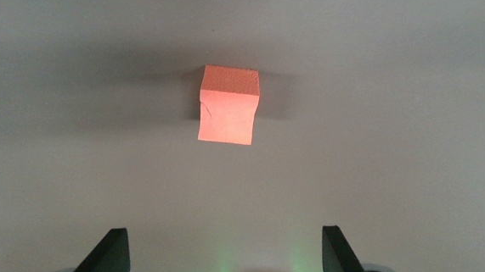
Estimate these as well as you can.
Question: Is the breadth of the orange block at pixel (229, 90) smaller than 24 millimeters?
(1) Yes
(2) No
Answer: (2) No

Question: What size is the orange block at pixel (229, 90) along its longest edge?
(1) 160 millimeters
(2) 310 millimeters
(3) 43 millimeters
(4) 82 millimeters
Answer: (4) 82 millimeters

Question: What's the camera's distance to the orange block at pixel (229, 90)?
(1) 644 millimeters
(2) 327 millimeters
Answer: (2) 327 millimeters

